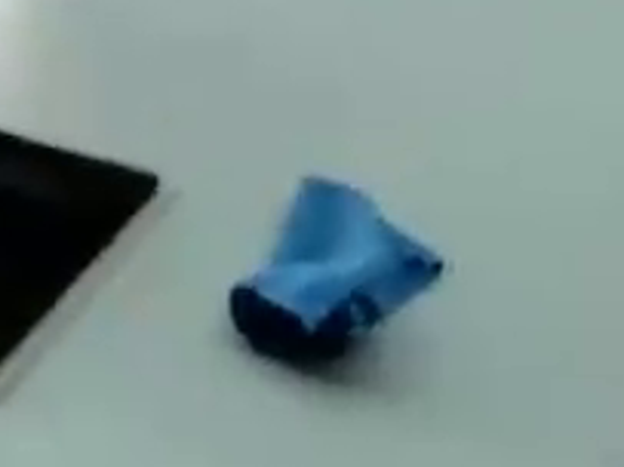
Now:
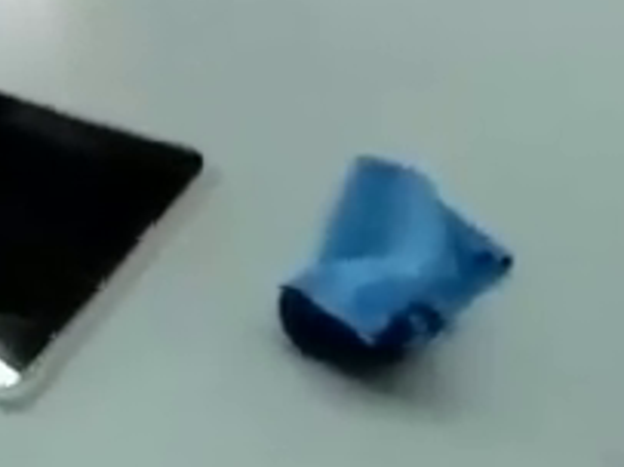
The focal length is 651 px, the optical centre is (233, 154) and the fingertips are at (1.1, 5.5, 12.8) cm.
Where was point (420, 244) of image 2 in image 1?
[361, 249]
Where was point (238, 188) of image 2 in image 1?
[195, 206]
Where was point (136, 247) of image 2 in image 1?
[98, 258]
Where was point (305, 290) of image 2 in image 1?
[256, 287]
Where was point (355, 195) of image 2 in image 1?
[302, 209]
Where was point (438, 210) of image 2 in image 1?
[378, 224]
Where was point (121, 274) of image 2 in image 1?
[86, 283]
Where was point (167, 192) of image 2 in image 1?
[126, 209]
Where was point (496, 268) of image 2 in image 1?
[428, 272]
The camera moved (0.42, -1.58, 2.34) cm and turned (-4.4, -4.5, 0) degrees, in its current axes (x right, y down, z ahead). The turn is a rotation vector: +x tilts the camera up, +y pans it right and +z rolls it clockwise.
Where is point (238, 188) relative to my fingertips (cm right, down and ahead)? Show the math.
Same point in image 1: (195, 206)
Lens distortion: small
With the camera's turn undone = (195, 206) rotated by (4.4, 4.5, 0) degrees = (246, 156)
Parallax in y = 156 - 188 = -32 px
Pixels from centre = 156 - 154 = 2 px
Depth = (focal length * move down - pixels from centre * move ahead) / parallax = (651 * (-1.58) - 2 * 2.34) / (-32) = (-1028.58 - 4.68) / (-32) = -1033.26 / (-32) = 32.3 cm
Right of the camera = (x - centre x) * depth / focal length = (238 - 233) * 32.3 / 651 = 0.2 cm
Down from the camera = (y - centre y) * depth / focal length = (188 - 154) * 32.3 / 651 = 1.7 cm
From the fingertips = (right, down, depth) - fingertips = (0.2, 1.7, 32.3) - (1.1, 5.5, 12.8) = (-0.9, -3.8, 19.5) cm
If I closed now, would that point be between the fingertips? no
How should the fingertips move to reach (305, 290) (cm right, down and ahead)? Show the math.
Same point in image 1: (256, 287)
Lens distortion: small
With the camera's turn undone = (256, 287) rotated by (4.4, 4.5, 0) degrees = (307, 236)
Parallax in y = 236 - 290 = -54 px
Pixels from centre = 236 - 154 = 82 px
Depth = (focal length * move down - pixels from centre * move ahead) / parallax = (651 * (-1.58) - 82 * 2.34) / (-54) = (-1028.58 - 191.88) / (-54) = -1220.46 / (-54) = 22.6 cm
Right of the camera = (x - centre x) * depth / focal length = (305 - 233) * 22.6 / 651 = 2.5 cm
Down from the camera = (y - centre y) * depth / focal length = (290 - 154) * 22.6 / 651 = 4.7 cm
From the fingertips = (right, down, depth) - fingertips = (2.5, 4.7, 22.6) - (1.1, 5.5, 12.8) = (1.4, -0.8, 9.8) cm
If I closed now, would that point be between the fingertips? no
